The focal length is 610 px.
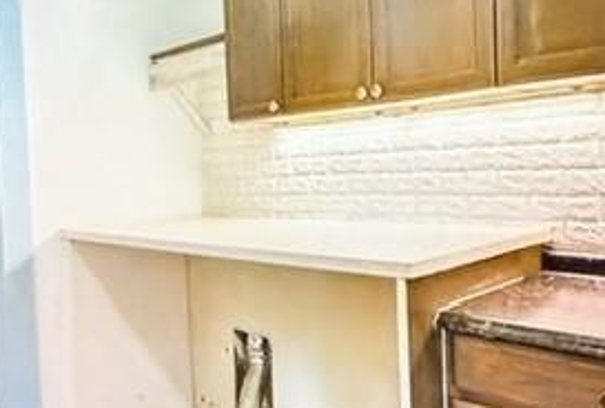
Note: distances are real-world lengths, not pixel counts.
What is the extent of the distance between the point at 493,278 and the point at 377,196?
0.74 m

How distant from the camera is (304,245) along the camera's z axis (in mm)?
1737

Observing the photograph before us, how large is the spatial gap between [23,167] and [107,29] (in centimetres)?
71

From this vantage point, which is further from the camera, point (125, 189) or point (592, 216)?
point (125, 189)

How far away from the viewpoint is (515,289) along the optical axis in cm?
158

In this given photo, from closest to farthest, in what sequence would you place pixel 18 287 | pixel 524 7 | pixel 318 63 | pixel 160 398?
1. pixel 524 7
2. pixel 318 63
3. pixel 18 287
4. pixel 160 398

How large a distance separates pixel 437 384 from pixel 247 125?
55.0 inches

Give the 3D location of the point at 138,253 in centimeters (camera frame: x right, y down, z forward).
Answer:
(-74, 22, 274)

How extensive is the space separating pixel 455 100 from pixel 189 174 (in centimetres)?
157

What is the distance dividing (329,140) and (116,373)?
4.52 ft

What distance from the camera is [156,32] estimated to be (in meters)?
2.79

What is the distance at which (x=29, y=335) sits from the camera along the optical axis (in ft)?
7.93

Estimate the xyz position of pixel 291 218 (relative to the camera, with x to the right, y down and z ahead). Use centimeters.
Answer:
(-5, 6, 256)

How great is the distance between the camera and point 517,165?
185 centimetres

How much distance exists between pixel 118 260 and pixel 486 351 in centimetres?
182

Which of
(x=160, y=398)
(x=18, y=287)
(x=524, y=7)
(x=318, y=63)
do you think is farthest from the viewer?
(x=160, y=398)

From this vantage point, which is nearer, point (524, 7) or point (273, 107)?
point (524, 7)

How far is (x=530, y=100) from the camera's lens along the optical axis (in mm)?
1768

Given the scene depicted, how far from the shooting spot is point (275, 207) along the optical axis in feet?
8.69

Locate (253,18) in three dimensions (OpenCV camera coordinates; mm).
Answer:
(-173, -651, 2119)

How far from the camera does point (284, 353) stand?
8.54ft

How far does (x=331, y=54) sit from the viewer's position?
1.89 meters
